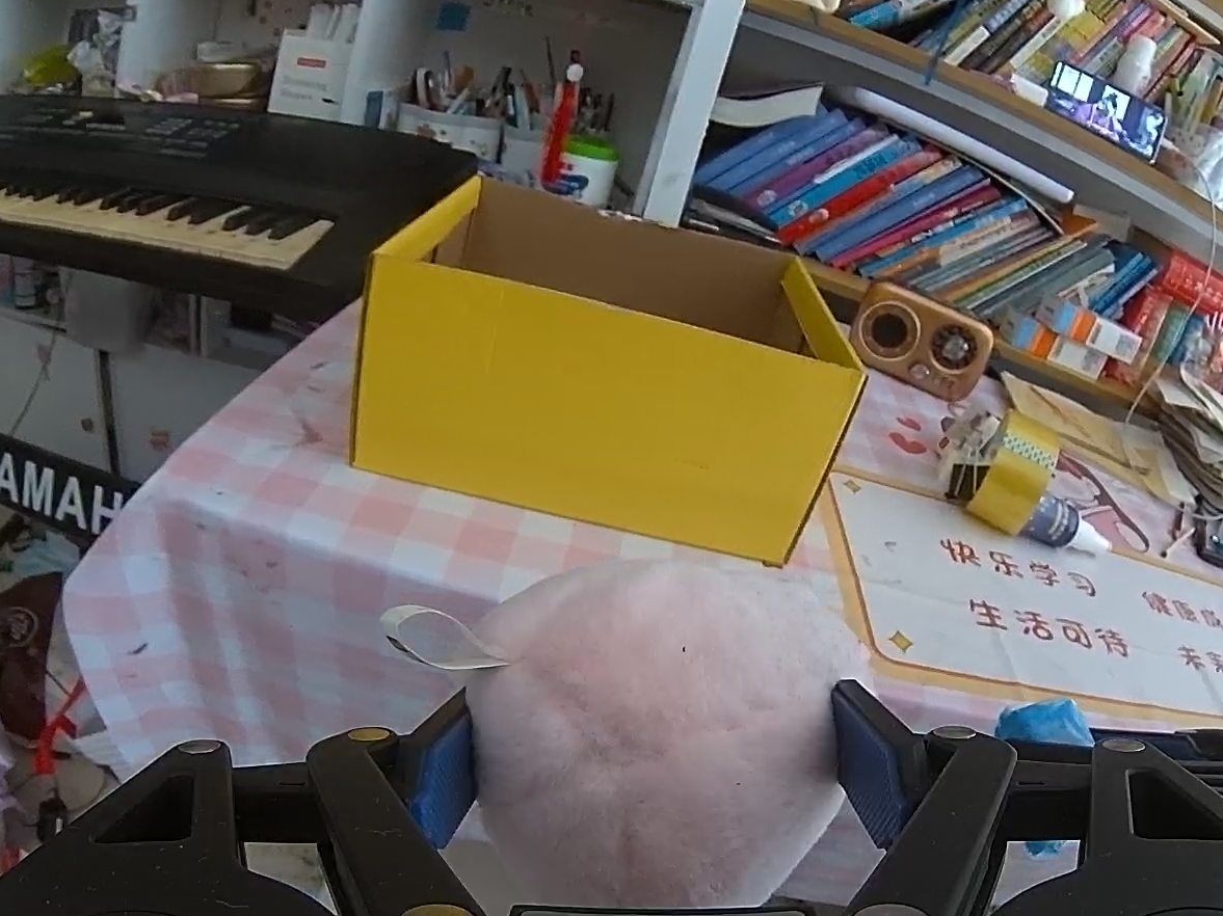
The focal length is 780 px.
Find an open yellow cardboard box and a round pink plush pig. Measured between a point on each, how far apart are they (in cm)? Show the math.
Open yellow cardboard box: at (603, 395), depth: about 35.9 cm
Round pink plush pig: at (658, 727), depth: about 11.6 cm
Difference across the image: about 9.1 cm
Depth difference = 35.9 - 11.6 = 24.3 cm
Straight-line distance = sqrt(difference across the image^2 + depth difference^2) = sqrt(9.1^2 + 24.3^2) = 25.9 cm
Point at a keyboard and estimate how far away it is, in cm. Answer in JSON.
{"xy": [114, 187], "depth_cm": 60.1}
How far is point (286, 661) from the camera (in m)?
0.371
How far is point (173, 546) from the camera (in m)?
0.336
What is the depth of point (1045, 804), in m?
0.086
